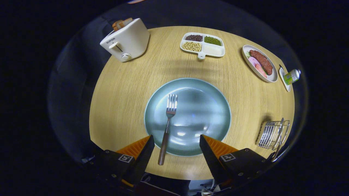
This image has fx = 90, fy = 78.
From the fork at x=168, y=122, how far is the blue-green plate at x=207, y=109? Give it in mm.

About 102 millimeters.

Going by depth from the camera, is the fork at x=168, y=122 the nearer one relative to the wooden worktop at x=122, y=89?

Yes.

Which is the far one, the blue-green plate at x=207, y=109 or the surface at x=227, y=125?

The blue-green plate at x=207, y=109.

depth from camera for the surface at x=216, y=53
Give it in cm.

About 23.8 centimeters.

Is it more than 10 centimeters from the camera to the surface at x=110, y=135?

Yes.

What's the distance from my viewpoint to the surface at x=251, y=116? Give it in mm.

About 188 millimeters.

